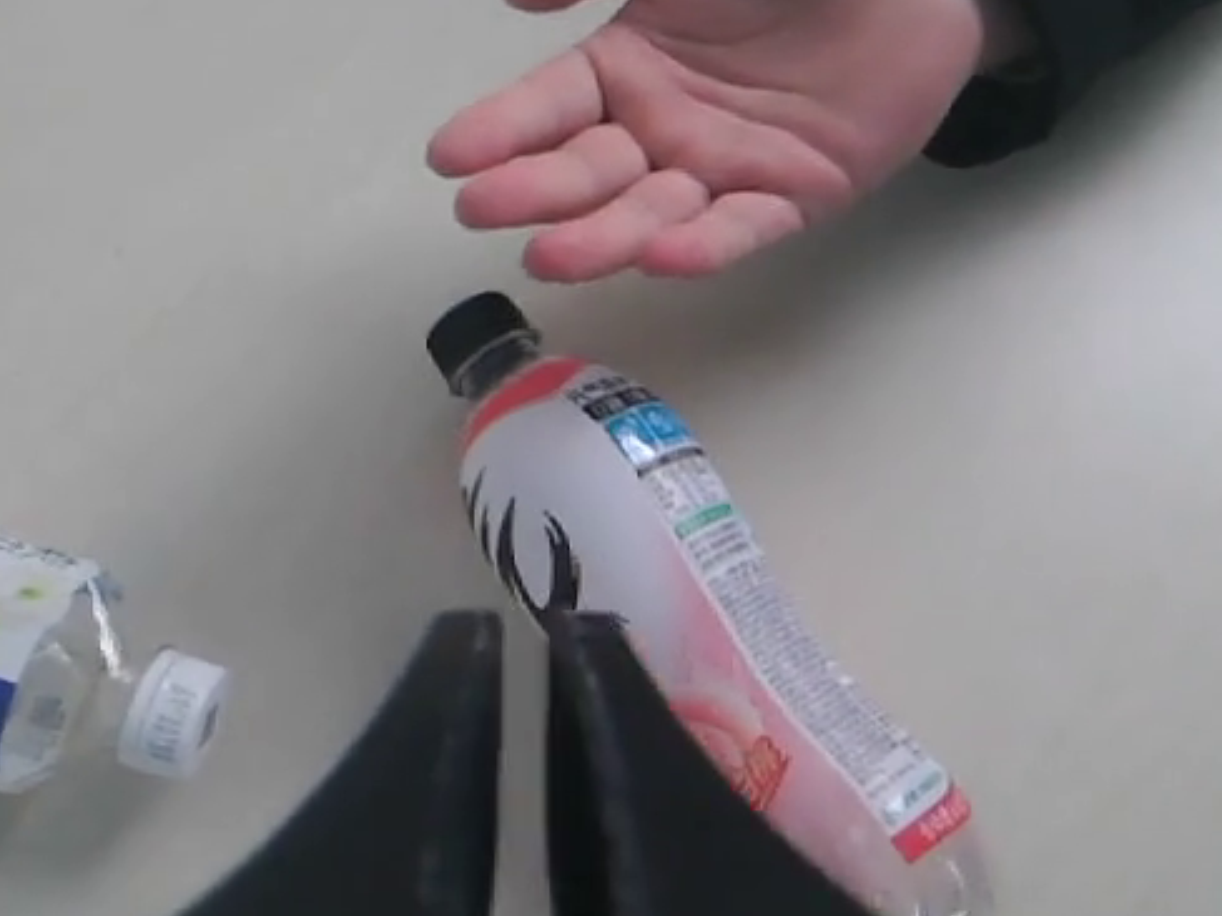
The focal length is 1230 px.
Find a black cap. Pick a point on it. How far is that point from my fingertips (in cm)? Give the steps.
Where the fingertips would meet: pixel (541, 702), depth ≈ 12.0 cm
Black cap: pixel (488, 317), depth ≈ 35.8 cm
Forward = object depth - fingertip depth = 35.8 - 12.0 = 23.8 cm
Right of the fingertips ≈ -1.2 cm
Down from the fingertips ≈ -4.8 cm
Straight-line distance = √(forward² + right² + down²) = √(23.8² + (-1.2)² + (-4.8)²) = 24.3 cm
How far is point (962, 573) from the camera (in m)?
0.374
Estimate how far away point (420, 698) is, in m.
0.096
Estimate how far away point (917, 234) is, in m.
0.426
